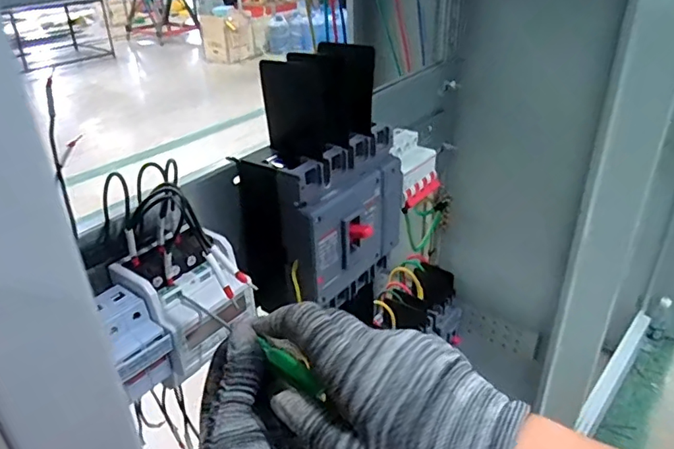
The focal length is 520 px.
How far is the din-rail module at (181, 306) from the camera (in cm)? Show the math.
Edge pixels: (121, 260), (188, 378)
True span ≈ 10.1 cm
Apparent span = √((188 - 121)² + (378 - 260)²) = 136 px
Depth = focal length × true span / apparent span = 520 × 10.1 / 136 = 38.6 cm
